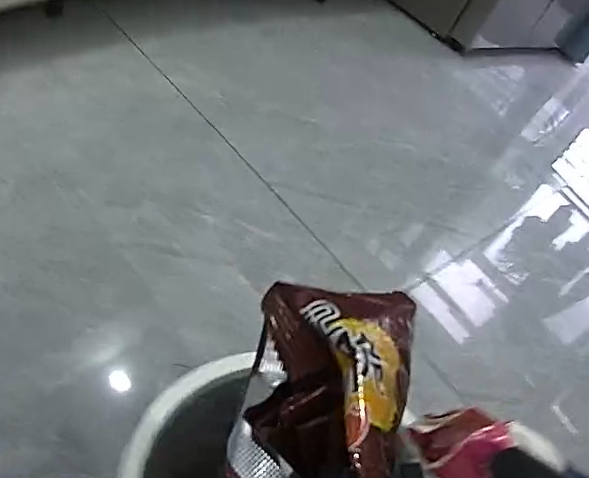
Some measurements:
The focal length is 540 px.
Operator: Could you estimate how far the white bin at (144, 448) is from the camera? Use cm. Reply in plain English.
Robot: The distance between the lens and the white bin at (144, 448) is 33.0cm.
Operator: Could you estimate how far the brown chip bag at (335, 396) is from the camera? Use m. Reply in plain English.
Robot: The brown chip bag at (335, 396) sits 0.117m from the camera.
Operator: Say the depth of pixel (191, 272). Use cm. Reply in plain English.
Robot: Relative to the camera, pixel (191, 272) sits at a depth of 75.9cm.
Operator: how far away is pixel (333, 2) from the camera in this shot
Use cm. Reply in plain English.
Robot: From the lens, pixel (333, 2) is about 154.9cm away.
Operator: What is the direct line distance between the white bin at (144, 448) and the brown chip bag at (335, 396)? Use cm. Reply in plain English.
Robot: Measured point to point, the white bin at (144, 448) and the brown chip bag at (335, 396) are 26.2cm apart.
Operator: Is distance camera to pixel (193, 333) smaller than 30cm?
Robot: no
